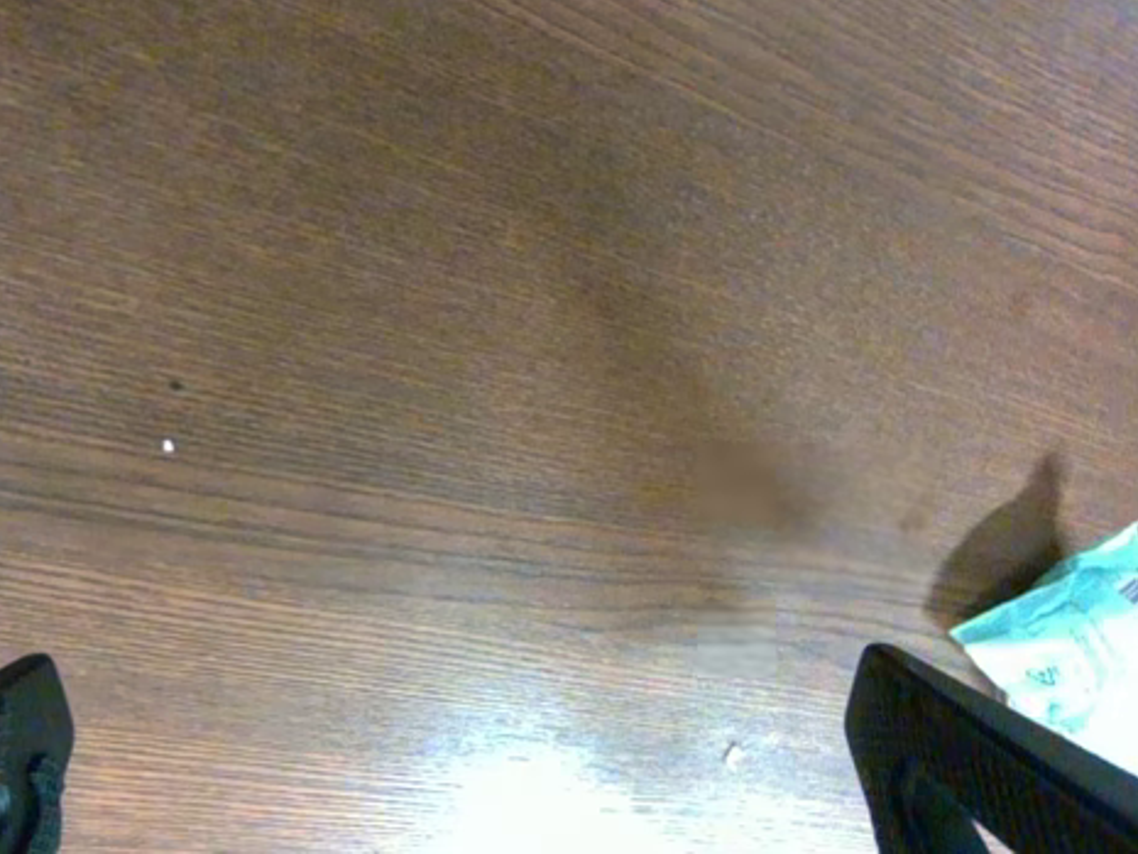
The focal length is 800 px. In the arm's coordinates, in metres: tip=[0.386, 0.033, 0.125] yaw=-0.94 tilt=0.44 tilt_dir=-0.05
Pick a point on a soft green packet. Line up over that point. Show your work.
Soft green packet: pixel (1063, 644)
Spot straight below the gripper: (323, 477)
Offset right in the picture ≈ 0.267 m
Offset up in the picture ≈ -0.071 m
Picture right, in the arm's axes = (cos(yaw), sin(yaw)) = (cos(-0.94), sin(-0.94)) = (0.590, -0.808)
Picture up, in the arm's axes = (-sin(yaw), cos(yaw)) = (0.808, 0.590)
Move = offset right × picture right + offset up × picture up = 0.267 × (0.590, -0.808) + (-0.071) × (0.808, 0.590) = (0.100, -0.258) m
New position = tip + move = (0.386, 0.033) + (0.100, -0.258) = (0.486, -0.225) m
Distance to move = √(0.100² + (-0.258)²) = 0.277 m
Lined up already (within 0.02 m)? 0.277 ≥ 0.02, so no
